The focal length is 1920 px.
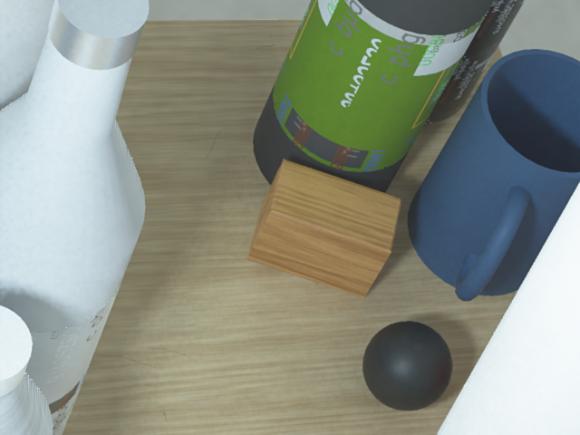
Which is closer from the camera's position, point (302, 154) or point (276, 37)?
point (302, 154)

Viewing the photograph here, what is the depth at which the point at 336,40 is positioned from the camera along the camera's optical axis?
879 mm

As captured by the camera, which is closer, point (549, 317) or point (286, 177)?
point (549, 317)

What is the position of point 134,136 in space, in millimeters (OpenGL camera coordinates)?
(-78, 41, -969)

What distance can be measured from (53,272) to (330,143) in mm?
266

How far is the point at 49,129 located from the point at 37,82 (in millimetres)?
17

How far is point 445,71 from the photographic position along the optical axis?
89.0 centimetres

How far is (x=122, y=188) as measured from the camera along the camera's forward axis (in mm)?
690

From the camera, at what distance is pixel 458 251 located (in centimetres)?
95.1

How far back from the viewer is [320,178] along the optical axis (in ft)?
3.045

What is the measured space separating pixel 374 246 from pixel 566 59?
13.0 centimetres

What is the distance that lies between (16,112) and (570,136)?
372 millimetres

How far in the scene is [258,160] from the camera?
97.8cm

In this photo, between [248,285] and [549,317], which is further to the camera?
[248,285]

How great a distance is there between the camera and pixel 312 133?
929mm

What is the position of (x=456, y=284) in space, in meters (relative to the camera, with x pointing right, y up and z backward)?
(0.081, -0.032, -0.937)

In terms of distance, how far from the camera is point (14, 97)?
734mm

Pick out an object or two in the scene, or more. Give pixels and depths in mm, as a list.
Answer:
- block (324, 228): 913 mm
